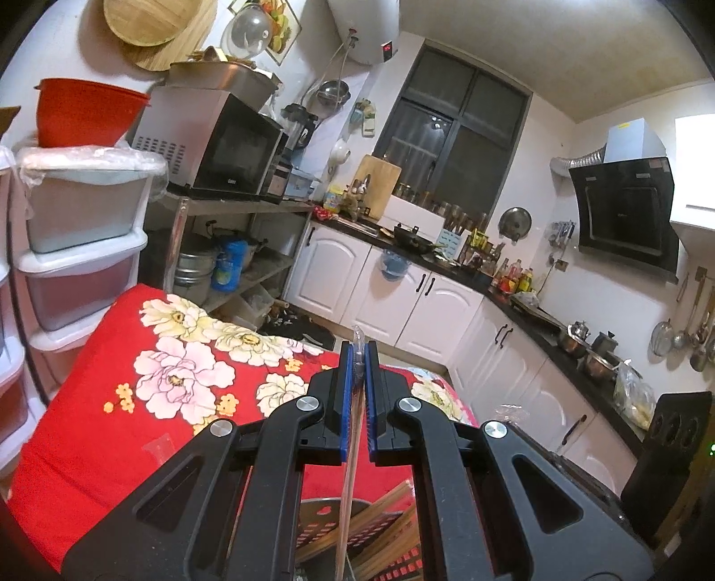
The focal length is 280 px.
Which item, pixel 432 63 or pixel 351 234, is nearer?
pixel 351 234

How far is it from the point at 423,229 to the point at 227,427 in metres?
2.23

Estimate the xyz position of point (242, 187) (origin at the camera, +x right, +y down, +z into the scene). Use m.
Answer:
(-0.368, -0.317, 0.800)

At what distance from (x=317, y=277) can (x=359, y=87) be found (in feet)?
4.72

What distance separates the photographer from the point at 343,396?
0.276 ft

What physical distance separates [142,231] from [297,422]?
646 mm

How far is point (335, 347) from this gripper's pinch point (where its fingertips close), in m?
1.70

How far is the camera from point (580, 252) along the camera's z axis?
4.849 ft

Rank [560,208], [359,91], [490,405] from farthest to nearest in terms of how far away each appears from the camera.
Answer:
[560,208]
[359,91]
[490,405]

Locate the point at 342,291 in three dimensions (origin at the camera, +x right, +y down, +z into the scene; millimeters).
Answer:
(-88, 37, 1791)

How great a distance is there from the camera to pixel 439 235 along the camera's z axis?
2.15m

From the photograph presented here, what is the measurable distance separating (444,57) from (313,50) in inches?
56.62

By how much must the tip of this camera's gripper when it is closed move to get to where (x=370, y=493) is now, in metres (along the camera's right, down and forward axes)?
(0.019, 0.249, 0.168)

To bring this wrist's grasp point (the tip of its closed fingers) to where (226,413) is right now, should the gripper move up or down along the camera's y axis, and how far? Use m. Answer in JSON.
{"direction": "down", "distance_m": 0.149}

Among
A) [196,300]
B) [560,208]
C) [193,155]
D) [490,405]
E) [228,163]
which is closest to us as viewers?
[193,155]

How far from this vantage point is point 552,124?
1781 millimetres

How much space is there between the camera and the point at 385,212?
7.109 ft

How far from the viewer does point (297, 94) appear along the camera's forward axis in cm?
142.2

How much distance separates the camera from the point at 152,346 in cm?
35.1

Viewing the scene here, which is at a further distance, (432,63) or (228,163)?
(432,63)

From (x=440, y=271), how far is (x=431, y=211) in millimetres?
713

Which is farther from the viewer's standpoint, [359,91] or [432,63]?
[432,63]

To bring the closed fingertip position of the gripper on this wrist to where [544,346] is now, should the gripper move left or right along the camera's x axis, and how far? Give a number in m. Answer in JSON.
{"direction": "right", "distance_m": 0.796}

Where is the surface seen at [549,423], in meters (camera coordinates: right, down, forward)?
(0.703, 0.505, 0.727)

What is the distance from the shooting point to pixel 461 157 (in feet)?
6.88

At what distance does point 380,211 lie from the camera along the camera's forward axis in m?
2.14

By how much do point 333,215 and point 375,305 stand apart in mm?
638
